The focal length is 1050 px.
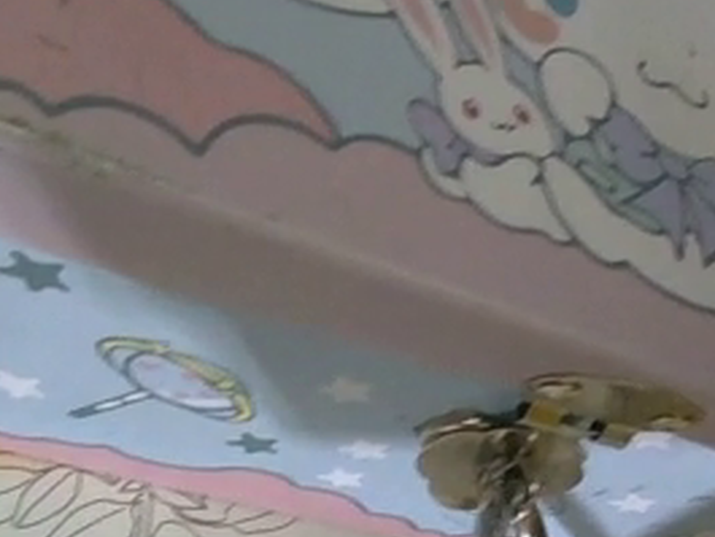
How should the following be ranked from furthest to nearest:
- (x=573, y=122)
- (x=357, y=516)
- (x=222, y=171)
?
(x=357, y=516) → (x=573, y=122) → (x=222, y=171)

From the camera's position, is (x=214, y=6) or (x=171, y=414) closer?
(x=214, y=6)

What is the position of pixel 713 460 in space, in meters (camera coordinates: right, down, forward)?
(0.046, 0.024, 0.129)

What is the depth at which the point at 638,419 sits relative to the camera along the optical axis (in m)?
0.12

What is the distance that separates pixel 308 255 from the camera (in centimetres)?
9.4

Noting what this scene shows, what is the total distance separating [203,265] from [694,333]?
0.170 ft

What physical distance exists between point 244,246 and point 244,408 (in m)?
0.04

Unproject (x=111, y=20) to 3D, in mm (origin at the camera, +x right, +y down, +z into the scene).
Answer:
(-20, -20, 93)

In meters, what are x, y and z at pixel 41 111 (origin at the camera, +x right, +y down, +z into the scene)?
(-0.024, -0.012, 0.086)

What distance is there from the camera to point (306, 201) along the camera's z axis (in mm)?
94

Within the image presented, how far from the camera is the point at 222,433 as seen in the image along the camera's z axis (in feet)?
0.44

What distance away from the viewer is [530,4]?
4.70 inches

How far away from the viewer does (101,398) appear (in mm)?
129

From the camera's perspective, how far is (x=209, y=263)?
0.10 meters

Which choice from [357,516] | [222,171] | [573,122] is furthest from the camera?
[357,516]

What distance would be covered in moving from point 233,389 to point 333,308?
28mm

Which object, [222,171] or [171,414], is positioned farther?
[171,414]

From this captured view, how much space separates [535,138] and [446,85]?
11mm

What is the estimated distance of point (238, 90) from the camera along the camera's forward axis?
0.10m

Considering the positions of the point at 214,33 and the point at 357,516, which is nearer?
the point at 214,33

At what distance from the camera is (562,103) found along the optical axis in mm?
115

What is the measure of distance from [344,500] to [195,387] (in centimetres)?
3.8
